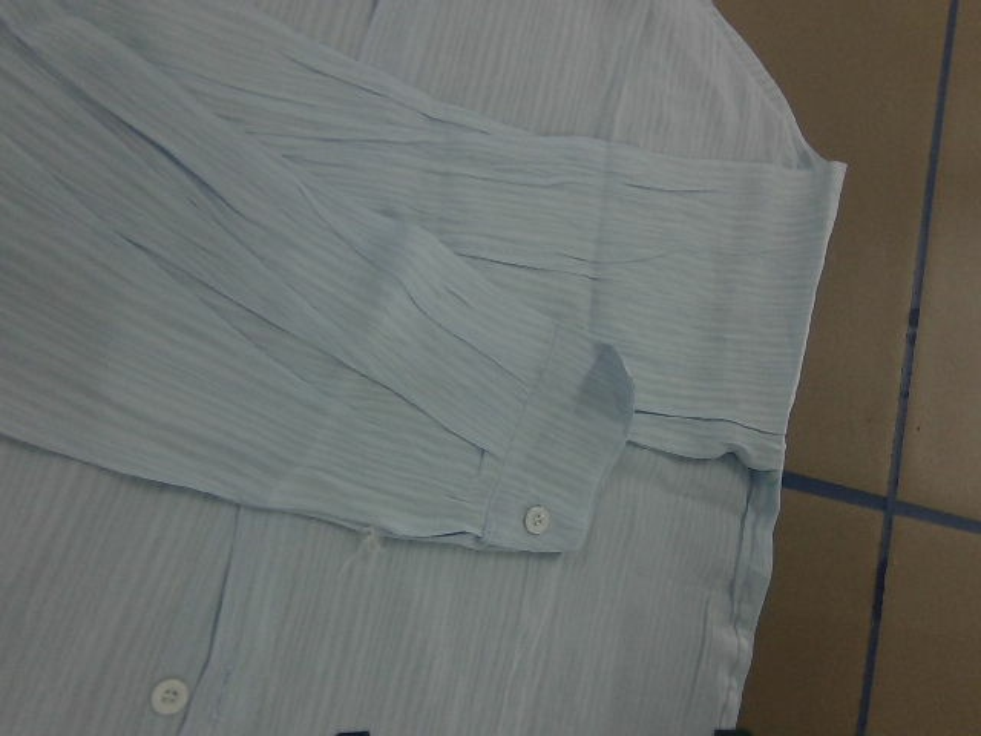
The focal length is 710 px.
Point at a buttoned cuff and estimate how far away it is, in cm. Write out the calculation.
Location: (574, 425)
Opposite edges: (523, 549), (607, 345)
Span in the image = sqrt((607 - 523)**2 + (549 - 345)**2) = 221 px
Actual span ~ 10.5 cm
Distance from the camera = focal length * actual span / span in the image = 710 * 10.5 / 221 = 33.7 cm
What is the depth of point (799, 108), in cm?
43.8
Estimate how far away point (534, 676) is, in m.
0.33
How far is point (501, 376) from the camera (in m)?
0.32
